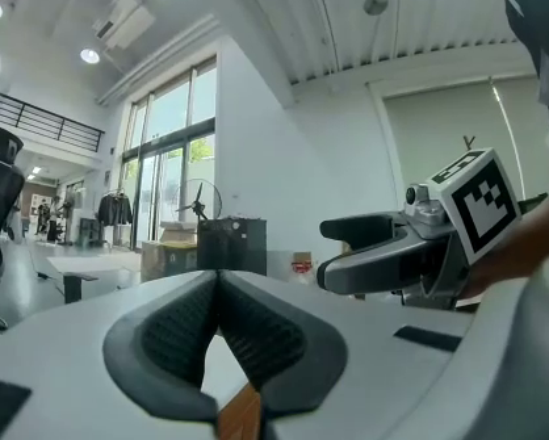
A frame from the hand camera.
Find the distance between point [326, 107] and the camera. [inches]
Around 100.0 inches.
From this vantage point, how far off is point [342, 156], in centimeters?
Around 252.1 centimeters.
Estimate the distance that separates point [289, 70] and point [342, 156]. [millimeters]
Around 1358 millimeters.
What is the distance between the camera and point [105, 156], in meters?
Around 4.639 meters.
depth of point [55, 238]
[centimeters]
Around 406.9 centimeters.
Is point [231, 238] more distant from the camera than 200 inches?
No.
